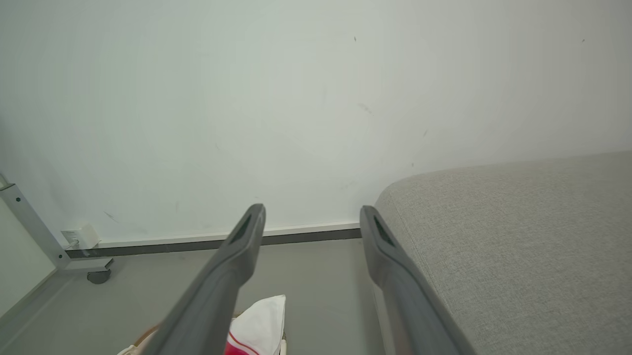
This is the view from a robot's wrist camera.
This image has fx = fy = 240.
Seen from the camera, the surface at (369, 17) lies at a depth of 0.533 metres.
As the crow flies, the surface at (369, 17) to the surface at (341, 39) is 0.075 metres.
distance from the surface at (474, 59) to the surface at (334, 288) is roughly 0.684 metres
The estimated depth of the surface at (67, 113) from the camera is 0.664 metres.
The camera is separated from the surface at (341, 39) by 0.557 metres.
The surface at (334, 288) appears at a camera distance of 0.673 metres.
